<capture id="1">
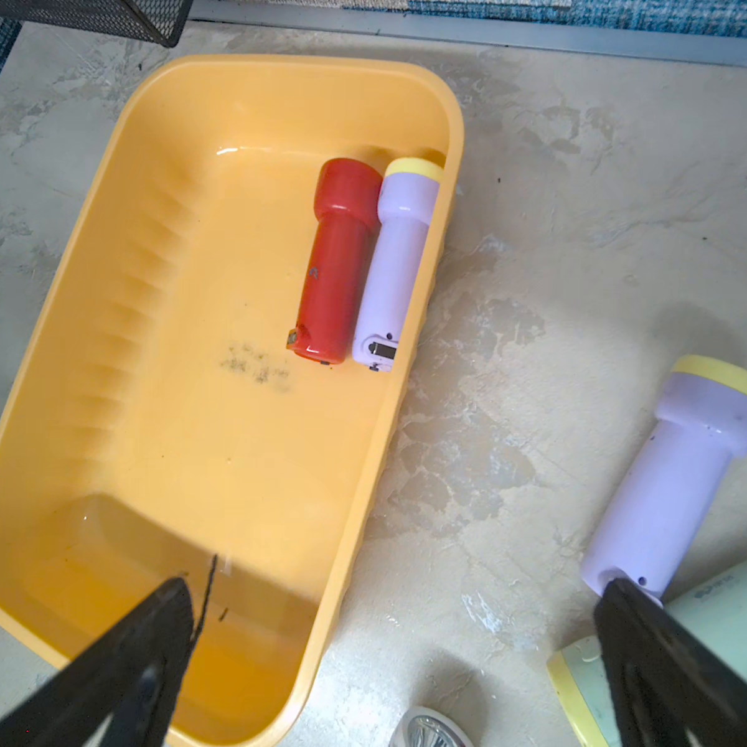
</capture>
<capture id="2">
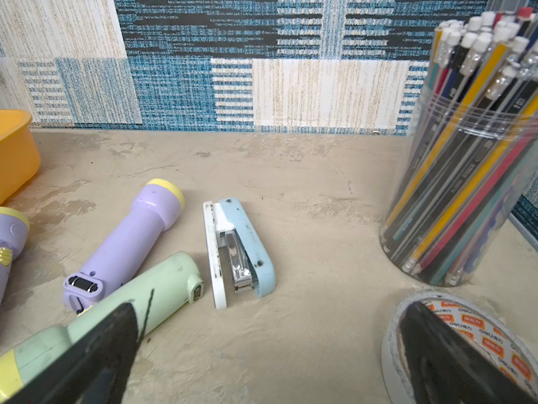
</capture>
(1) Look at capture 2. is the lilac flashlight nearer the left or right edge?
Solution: left
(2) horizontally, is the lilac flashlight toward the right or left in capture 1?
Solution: right
